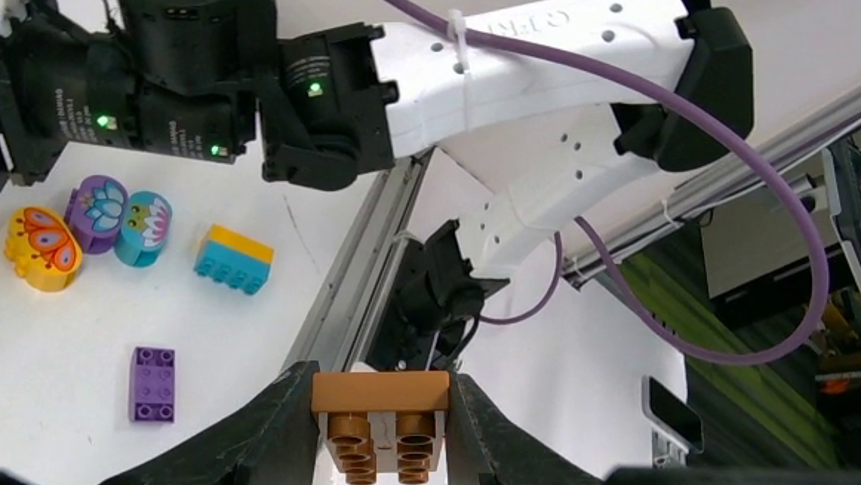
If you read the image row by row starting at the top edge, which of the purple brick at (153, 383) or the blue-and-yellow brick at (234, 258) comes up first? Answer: The blue-and-yellow brick.
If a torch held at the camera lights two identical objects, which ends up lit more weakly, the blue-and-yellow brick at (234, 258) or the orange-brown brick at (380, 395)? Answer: The blue-and-yellow brick.
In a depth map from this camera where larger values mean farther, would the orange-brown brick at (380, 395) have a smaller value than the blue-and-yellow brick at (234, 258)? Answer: Yes.
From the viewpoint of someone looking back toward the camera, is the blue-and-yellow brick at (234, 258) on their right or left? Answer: Right.
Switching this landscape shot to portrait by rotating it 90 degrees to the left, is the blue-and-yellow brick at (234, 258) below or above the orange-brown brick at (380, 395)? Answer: Below.
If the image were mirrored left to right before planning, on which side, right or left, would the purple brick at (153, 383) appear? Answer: Right.
